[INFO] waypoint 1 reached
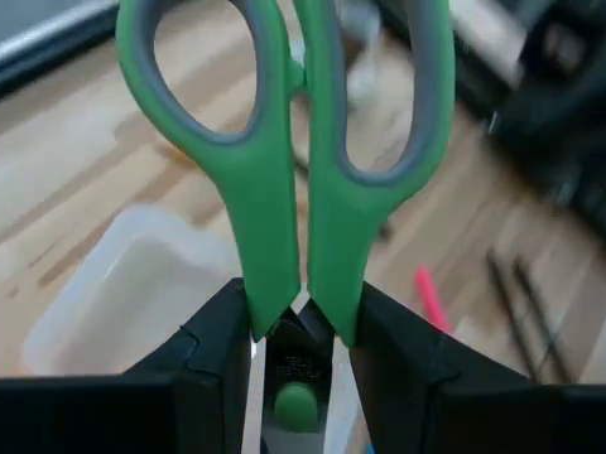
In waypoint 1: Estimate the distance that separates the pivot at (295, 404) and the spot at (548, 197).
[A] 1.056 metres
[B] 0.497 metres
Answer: B
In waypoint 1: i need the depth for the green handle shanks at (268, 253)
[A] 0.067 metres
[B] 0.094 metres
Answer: B
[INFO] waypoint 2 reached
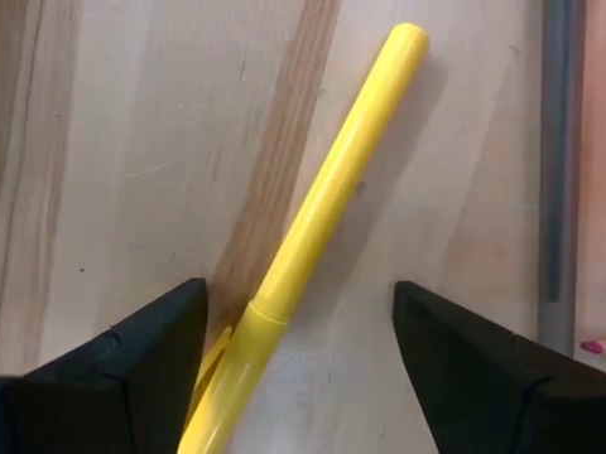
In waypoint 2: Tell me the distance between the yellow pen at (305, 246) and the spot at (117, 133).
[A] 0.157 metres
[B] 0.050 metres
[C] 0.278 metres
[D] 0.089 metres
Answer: B
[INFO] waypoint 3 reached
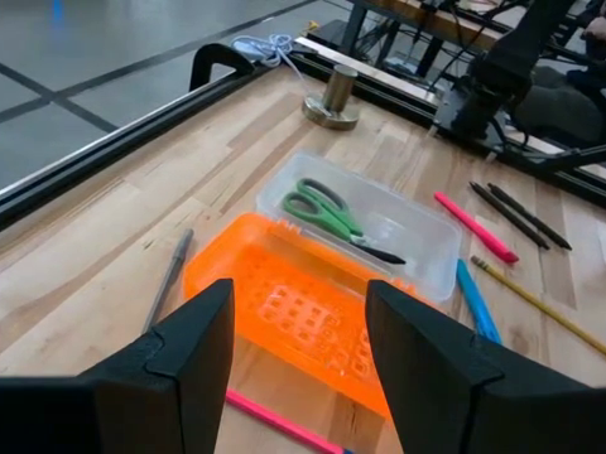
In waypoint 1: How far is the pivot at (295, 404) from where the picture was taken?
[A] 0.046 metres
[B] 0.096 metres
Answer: B
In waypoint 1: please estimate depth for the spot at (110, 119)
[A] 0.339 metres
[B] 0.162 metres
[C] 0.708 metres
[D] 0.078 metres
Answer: A
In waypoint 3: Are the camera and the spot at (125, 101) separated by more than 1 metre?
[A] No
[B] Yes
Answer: B
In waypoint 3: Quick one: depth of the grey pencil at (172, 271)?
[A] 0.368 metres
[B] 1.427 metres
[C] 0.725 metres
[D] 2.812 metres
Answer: A
